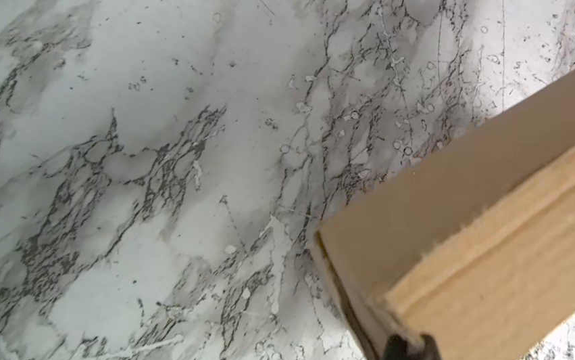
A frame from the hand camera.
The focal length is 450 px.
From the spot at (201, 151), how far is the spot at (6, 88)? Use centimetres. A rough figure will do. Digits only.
10
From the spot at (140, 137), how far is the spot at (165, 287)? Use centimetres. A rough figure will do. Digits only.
7
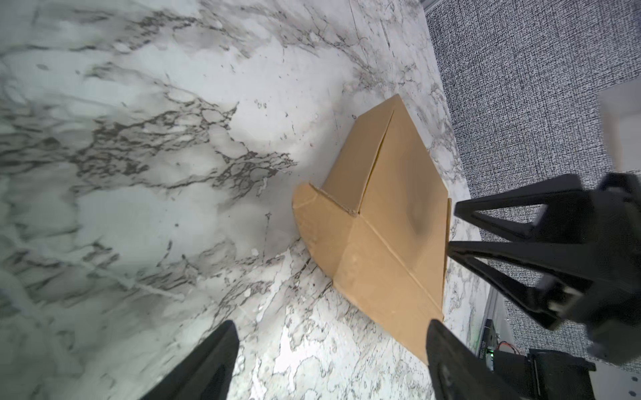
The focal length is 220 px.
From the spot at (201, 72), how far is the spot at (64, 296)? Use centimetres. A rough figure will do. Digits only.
12
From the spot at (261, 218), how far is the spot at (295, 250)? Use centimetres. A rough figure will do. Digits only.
3
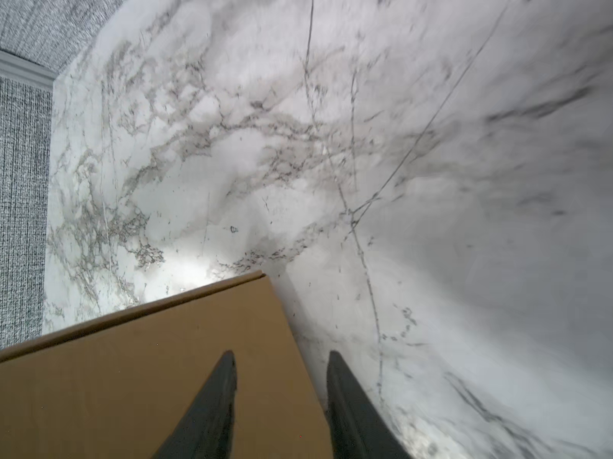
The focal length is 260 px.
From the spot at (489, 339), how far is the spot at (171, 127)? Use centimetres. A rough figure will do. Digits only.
31
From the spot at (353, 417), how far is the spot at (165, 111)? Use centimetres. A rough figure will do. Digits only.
32
